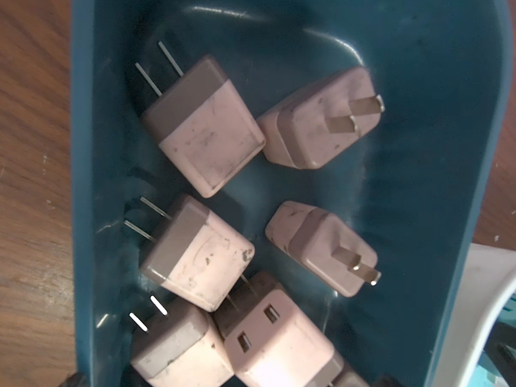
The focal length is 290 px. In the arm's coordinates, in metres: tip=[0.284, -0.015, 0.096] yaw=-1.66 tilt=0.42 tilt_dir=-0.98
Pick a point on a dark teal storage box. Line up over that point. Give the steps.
Dark teal storage box: pixel (296, 8)
Where the gripper would land: (194, 296)
Offset right in the picture ≈ 0.058 m
Offset up in the picture ≈ 0.128 m
Picture right, in the arm's axes = (cos(yaw), sin(yaw)) = (cos(-1.66), sin(-1.66)) = (-0.089, -0.996)
Picture up, in the arm's axes = (-sin(yaw), cos(yaw)) = (0.996, -0.089)
Move = offset right * picture right + offset up * picture up = 0.058 * (-0.089, -0.996) + 0.128 * (0.996, -0.089) = (0.122, -0.069) m
Goal = tip + move = (0.284, -0.015) + (0.122, -0.069) = (0.406, -0.084) m
Length of the move = sqrt(0.122^2 + (-0.069)^2) = 0.140 m
Lined up before the move (within 0.02 m)? 0.140 >= 0.02, so no
